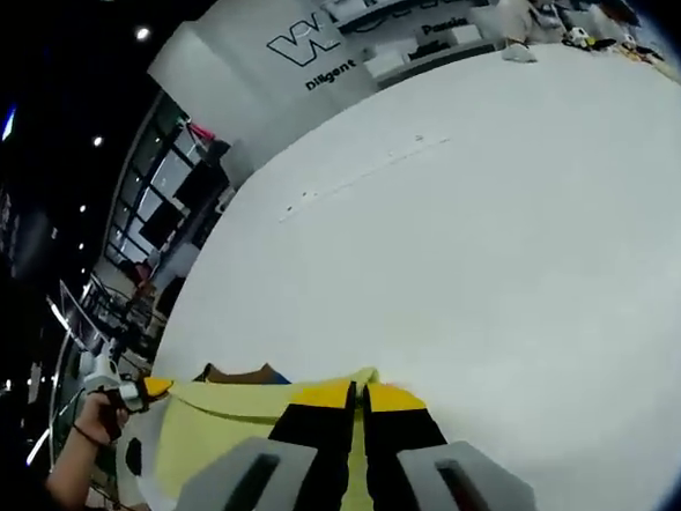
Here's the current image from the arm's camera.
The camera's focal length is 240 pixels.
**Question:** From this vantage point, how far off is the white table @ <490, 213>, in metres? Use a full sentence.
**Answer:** From the lens, the white table @ <490, 213> is about 0.160m away.

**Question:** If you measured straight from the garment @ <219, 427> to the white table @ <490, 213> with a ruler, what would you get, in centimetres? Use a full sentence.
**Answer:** The distance from the garment @ <219, 427> to the white table @ <490, 213> is 30.3cm.

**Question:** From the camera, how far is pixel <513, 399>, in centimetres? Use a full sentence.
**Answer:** The z-distance from the camera to pixel <513, 399> is 8.1cm.

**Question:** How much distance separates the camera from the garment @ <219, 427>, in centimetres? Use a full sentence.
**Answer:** The distance from the camera to the garment @ <219, 427> is 16.8cm.

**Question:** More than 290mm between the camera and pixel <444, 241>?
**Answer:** no

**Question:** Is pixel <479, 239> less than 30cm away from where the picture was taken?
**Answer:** yes

